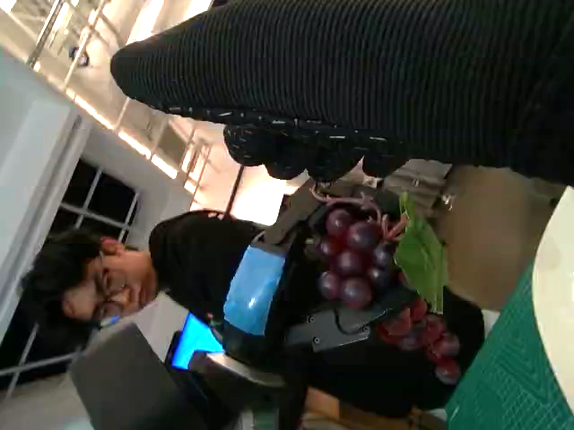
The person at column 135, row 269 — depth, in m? 0.705 meters
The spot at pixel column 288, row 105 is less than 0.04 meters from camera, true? No
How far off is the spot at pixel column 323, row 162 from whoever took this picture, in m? 0.140 meters
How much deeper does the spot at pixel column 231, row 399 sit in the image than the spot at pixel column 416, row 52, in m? 0.113 meters
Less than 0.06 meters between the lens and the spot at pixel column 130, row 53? No
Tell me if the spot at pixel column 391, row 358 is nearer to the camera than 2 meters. Yes
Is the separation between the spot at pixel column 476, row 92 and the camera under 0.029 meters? No
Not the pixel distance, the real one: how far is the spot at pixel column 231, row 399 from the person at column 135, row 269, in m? 0.589 meters
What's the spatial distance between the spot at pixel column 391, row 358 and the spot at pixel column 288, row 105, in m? 0.663 meters
